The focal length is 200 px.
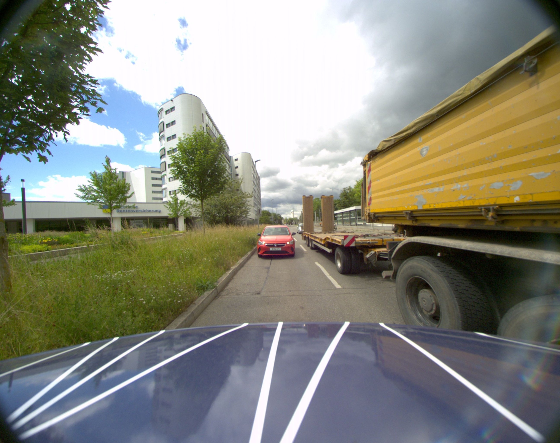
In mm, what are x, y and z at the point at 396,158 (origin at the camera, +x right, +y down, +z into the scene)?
(1492, -846, 2541)

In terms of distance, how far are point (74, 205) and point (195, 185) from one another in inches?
1322

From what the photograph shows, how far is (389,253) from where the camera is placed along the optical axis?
3021 millimetres

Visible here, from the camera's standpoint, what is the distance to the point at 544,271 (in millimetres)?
1441

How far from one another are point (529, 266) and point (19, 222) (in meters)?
56.7

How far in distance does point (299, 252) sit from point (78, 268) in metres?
8.46

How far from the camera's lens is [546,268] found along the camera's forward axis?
151 centimetres

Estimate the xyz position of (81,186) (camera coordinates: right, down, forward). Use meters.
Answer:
(-14.91, -2.77, 14.73)

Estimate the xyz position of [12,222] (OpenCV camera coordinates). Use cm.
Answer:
(-4494, -25, 3290)

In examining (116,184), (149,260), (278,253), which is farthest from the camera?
(116,184)

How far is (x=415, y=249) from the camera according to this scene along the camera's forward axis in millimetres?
2858

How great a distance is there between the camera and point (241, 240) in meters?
11.3

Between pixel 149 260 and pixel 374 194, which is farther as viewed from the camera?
pixel 149 260

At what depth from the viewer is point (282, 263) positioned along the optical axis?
26.7 ft

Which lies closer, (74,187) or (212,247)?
(212,247)

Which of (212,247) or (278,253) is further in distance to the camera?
(278,253)

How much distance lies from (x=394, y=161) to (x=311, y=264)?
228 inches

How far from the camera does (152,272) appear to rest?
16.1 ft

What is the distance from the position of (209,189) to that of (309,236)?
6.61m

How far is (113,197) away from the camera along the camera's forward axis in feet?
49.4

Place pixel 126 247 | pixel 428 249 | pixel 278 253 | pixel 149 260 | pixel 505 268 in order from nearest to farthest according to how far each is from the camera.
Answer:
pixel 505 268 < pixel 428 249 < pixel 149 260 < pixel 126 247 < pixel 278 253

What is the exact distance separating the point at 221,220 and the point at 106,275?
14431 millimetres

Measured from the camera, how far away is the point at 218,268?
5904 millimetres
